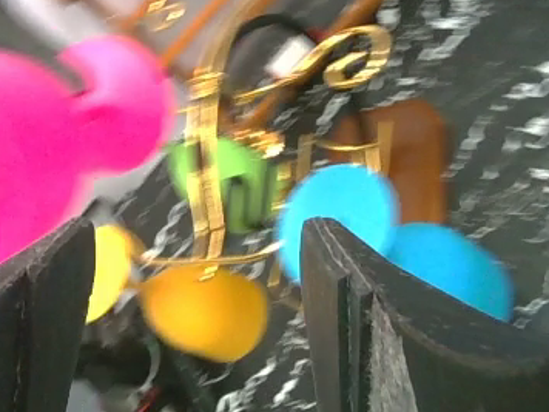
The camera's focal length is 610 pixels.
Q: What's the camera depth reading for the surface at (412, 377) (millimeters)?
A: 73
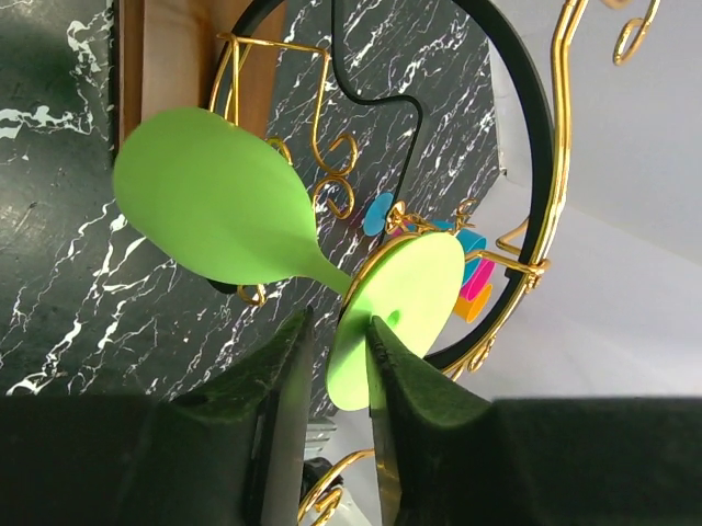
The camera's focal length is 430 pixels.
Q: What's the camera depth reading for the surface at (302, 324) (millimeters)?
A: 126
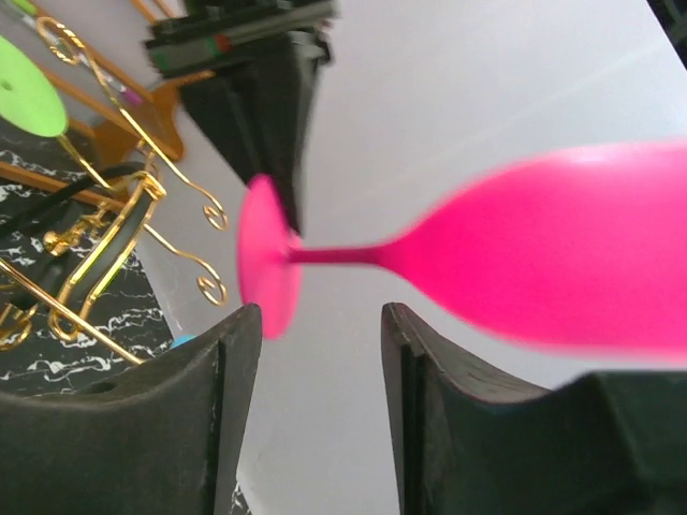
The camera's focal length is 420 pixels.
Q: What's the camera depth reading for the surface at (206, 250) (millimeters)?
A: 782
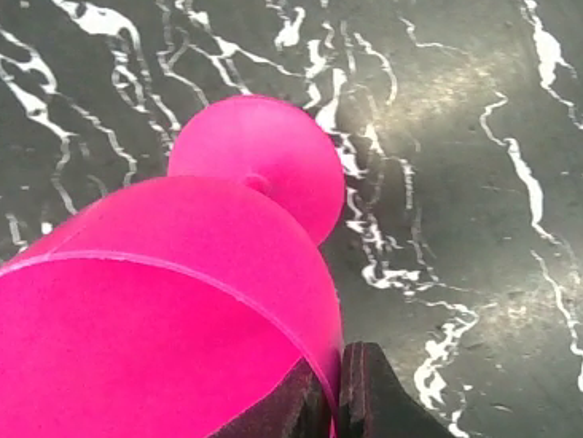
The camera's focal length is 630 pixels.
Q: What's the camera depth reading for the surface at (540, 204) (millimeters)?
A: 334
